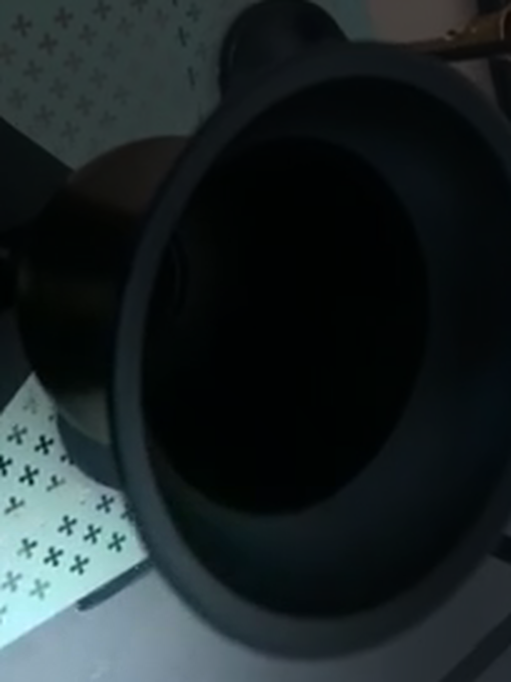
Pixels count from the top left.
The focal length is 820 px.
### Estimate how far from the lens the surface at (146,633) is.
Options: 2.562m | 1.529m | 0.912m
1.529m

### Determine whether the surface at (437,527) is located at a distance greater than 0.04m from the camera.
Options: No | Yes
Yes

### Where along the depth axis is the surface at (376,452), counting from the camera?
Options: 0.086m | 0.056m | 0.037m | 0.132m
0.086m

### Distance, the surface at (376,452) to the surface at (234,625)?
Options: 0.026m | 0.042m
0.026m

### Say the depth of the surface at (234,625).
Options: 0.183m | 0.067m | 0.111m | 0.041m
0.067m

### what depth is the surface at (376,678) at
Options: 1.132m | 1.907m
1.907m

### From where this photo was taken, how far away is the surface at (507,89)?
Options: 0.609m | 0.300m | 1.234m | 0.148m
0.609m

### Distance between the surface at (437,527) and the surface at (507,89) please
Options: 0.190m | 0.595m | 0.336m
0.595m

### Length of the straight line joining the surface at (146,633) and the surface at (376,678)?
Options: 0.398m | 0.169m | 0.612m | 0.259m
0.612m

